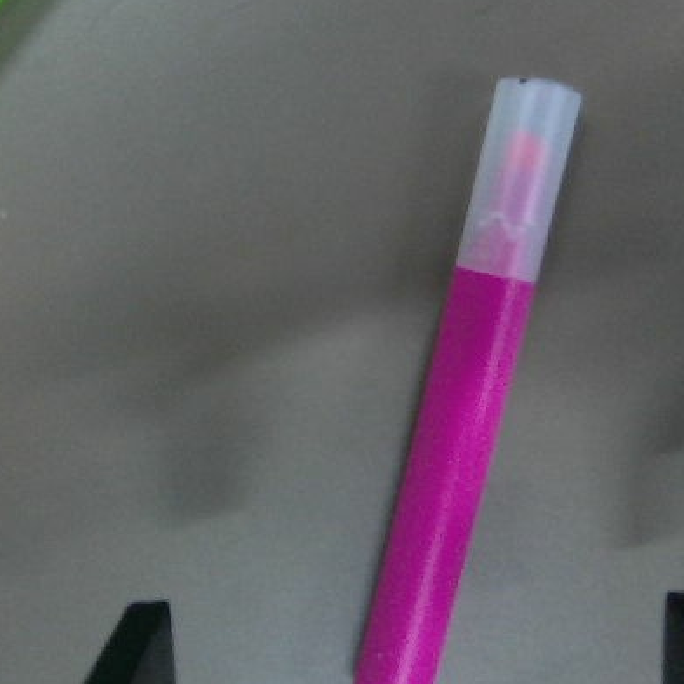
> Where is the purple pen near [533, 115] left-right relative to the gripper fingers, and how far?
I'd say 0.8 inches right.
